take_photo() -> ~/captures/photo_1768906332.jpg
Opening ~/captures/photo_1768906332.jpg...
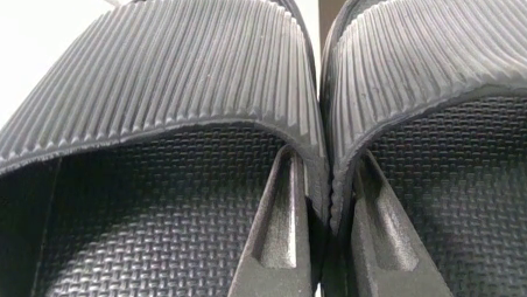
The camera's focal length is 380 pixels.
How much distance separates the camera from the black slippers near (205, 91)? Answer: About 75 mm.
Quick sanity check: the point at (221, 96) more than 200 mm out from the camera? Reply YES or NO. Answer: NO.
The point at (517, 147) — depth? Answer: About 108 mm.
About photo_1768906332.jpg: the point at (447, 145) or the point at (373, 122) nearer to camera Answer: The point at (373, 122).
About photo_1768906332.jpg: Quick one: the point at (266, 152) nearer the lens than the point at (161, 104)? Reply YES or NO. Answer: NO.
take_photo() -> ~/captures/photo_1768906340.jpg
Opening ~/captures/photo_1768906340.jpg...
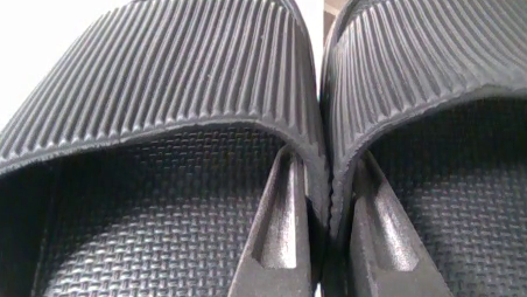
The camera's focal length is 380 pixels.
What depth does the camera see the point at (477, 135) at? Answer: About 120 mm.
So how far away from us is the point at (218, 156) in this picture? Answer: About 121 mm.
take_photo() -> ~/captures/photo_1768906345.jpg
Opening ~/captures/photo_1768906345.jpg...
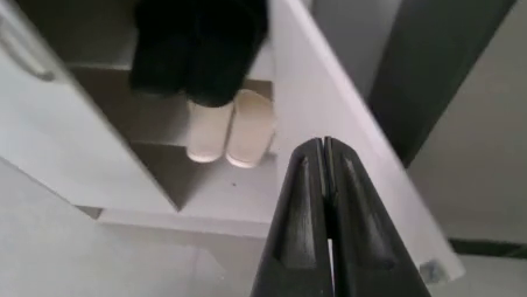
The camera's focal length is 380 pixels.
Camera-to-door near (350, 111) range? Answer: About 267 mm.
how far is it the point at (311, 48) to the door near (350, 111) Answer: About 69 mm.
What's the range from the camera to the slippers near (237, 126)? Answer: About 799 mm.
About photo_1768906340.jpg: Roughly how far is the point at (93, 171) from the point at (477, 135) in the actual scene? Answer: About 119 mm.
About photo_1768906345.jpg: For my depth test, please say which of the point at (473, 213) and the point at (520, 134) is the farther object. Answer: The point at (473, 213).
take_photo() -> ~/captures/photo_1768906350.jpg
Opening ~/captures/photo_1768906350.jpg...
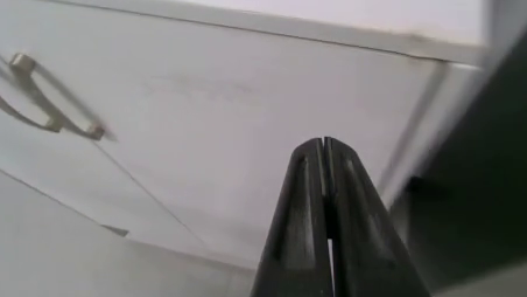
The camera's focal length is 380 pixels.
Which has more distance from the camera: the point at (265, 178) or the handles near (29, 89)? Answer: The point at (265, 178).
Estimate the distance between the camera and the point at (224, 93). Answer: About 262 mm.
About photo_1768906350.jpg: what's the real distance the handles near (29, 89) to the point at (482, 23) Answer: About 315 mm.
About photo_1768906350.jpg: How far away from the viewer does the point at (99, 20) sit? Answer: About 229 mm.
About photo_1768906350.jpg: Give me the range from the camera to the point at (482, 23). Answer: About 181 mm.
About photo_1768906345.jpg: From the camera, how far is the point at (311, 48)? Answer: About 305 mm.
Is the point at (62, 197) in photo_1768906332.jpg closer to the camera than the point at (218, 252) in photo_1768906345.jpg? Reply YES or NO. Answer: YES.
